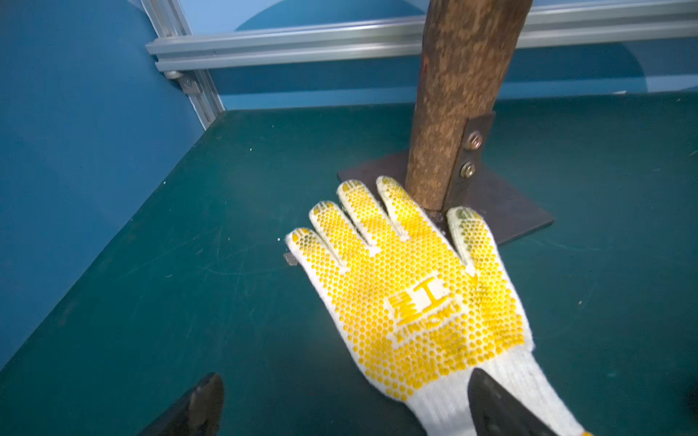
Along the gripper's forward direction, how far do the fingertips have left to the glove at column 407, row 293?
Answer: Looks like 6.5 cm.
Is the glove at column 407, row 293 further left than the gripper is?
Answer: No.
